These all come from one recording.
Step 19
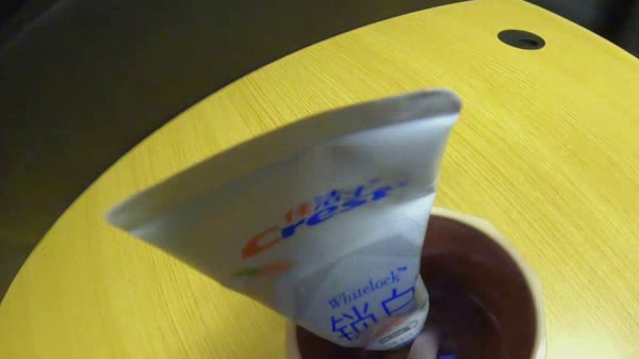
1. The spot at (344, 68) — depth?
About 33.2 centimetres
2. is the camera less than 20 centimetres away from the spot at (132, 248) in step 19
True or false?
False
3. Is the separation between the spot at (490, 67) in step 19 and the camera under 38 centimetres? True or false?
True
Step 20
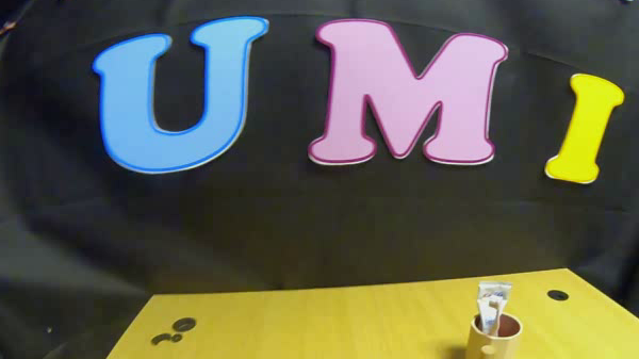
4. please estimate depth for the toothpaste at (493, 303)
About 36.7 centimetres
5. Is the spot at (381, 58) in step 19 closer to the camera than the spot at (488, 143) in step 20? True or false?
True
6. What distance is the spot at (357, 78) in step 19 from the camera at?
About 31.7 centimetres
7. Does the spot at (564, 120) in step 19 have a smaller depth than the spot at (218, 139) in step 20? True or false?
True
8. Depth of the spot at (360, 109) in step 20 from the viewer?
About 59.0 centimetres
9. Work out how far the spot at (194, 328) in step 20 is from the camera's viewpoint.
About 58.7 centimetres
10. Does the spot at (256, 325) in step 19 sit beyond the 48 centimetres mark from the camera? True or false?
False
